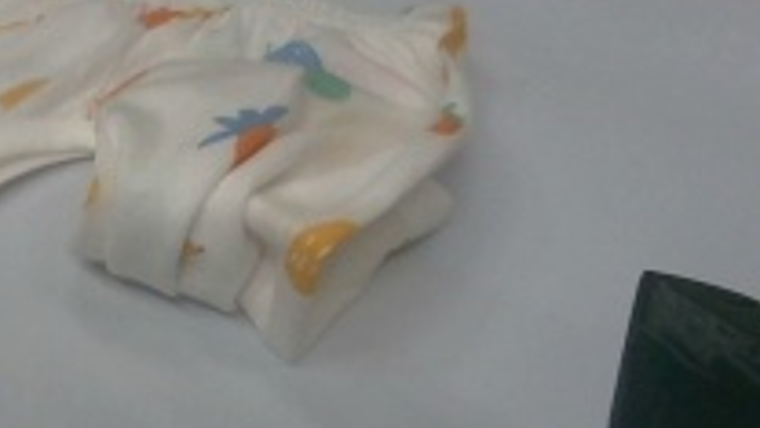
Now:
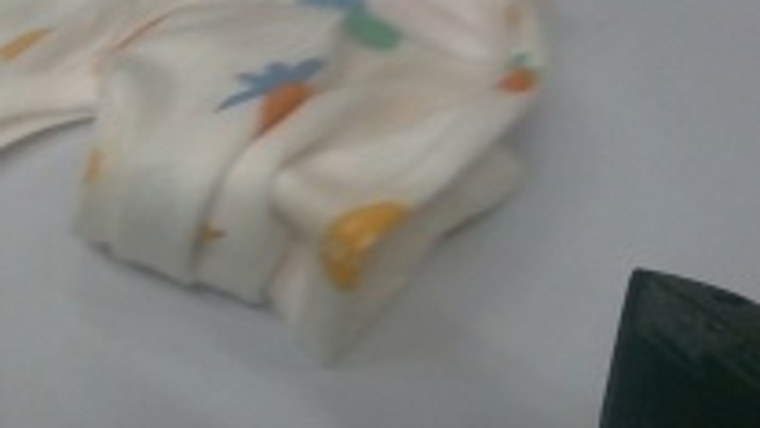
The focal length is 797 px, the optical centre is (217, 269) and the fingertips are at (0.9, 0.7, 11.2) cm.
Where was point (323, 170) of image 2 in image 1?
[287, 195]
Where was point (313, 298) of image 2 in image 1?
[279, 302]
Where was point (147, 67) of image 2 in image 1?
[138, 111]
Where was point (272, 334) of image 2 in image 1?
[243, 338]
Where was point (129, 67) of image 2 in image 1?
[122, 111]
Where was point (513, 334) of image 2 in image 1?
[460, 342]
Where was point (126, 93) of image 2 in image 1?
[121, 132]
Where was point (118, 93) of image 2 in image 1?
[114, 132]
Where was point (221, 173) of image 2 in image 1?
[202, 198]
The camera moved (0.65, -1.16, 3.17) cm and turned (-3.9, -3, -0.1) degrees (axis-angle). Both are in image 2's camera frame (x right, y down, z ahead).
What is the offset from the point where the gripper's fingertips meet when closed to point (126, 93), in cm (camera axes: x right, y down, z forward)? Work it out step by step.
Same point in image 1: (121, 132)
Lens distortion: small
Without the rotation = (121, 132) rotated by (3.9, 3, 0.1) degrees = (162, 76)
Parallax in x = 162 − 126 = 36 px
Pixels from centre = 162 − 217 = -55 px
Depth = (focal length × move right − pixels from centre × move ahead) ÷ parallax = (797 × 0.65 − (-55) × 3.17) ÷ 36 = (518.05 − (-174.35)) ÷ 36 = 692.4 ÷ 36 = 19.2 cm
Right of the camera = (x − centre x) × depth ÷ focal length = (126 − 217) × 19.2 ÷ 797 = -2.2 cm
Down from the camera = (y − centre y) × depth ÷ focal length = (93 − 269) × 19.2 ÷ 797 = -4.2 cm
Offset = (right, down, depth) − fingertips = (-2.2, -4.2, 19.2) − (0.9, 0.7, 11.2) = (-3.1, -4.9, 8.0) cm
Is that point where the fingertips would close? no
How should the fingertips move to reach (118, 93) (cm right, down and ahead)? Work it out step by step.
Same point in image 1: (114, 132)
Lens distortion: small
Without the rotation = (114, 132) rotated by (3.9, 3, 0.1) degrees = (155, 76)
Parallax in x = 155 − 118 = 37 px
Pixels from centre = 155 − 217 = -62 px
Depth = (focal length × move right − pixels from centre × move ahead) ÷ parallax = (797 × 0.65 − (-62) × 3.17) ÷ 37 = (518.05 − (-196.54)) ÷ 37 = 714.59 ÷ 37 = 19.3 cm
Right of the camera = (x − centre x) × depth ÷ focal length = (118 − 217) × 19.3 ÷ 797 = -2.4 cm
Down from the camera = (y − centre y) × depth ÷ focal length = (93 − 269) × 19.3 ÷ 797 = -4.3 cm
Offset = (right, down, depth) − fingertips = (-2.4, -4.3, 19.3) − (0.9, 0.7, 11.2) = (-3.3, -5.0, 8.1) cm
Is that point where the fingertips would close? no
